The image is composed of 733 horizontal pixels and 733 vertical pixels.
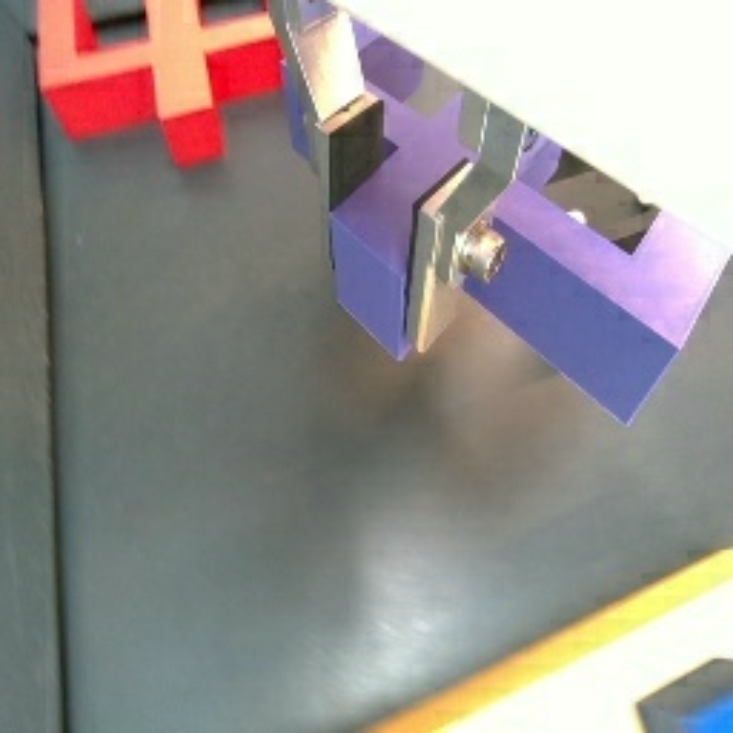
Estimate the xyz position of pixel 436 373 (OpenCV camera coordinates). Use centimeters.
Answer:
(4.3, 0.2, 24.5)

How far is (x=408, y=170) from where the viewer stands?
0.156 m

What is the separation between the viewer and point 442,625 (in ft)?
0.685

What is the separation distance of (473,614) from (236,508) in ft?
0.395

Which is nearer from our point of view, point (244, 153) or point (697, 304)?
point (697, 304)

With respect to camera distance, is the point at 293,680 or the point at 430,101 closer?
the point at 293,680

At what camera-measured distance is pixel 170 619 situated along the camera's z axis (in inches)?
8.05

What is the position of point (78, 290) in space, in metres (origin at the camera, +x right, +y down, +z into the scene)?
(-0.157, -0.033, 0.250)

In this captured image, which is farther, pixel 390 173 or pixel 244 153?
pixel 244 153

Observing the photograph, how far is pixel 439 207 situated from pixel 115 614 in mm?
196

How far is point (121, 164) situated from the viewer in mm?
275

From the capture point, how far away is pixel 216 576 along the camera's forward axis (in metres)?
0.211

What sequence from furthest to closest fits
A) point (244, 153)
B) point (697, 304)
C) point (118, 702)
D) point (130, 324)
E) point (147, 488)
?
point (244, 153), point (130, 324), point (147, 488), point (118, 702), point (697, 304)

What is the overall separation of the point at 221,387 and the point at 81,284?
0.313ft

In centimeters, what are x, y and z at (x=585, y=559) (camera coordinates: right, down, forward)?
(11.3, 7.1, 22.0)

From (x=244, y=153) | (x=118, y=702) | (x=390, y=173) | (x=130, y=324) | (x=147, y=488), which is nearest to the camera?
(x=390, y=173)

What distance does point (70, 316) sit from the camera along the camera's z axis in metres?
0.245

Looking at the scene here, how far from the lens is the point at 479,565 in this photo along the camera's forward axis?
0.713ft

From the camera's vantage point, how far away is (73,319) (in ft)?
0.802

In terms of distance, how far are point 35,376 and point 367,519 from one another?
0.174 metres

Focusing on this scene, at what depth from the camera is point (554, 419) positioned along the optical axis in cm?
24.0

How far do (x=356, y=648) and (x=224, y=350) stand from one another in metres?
0.132

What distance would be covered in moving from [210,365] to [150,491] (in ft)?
0.184
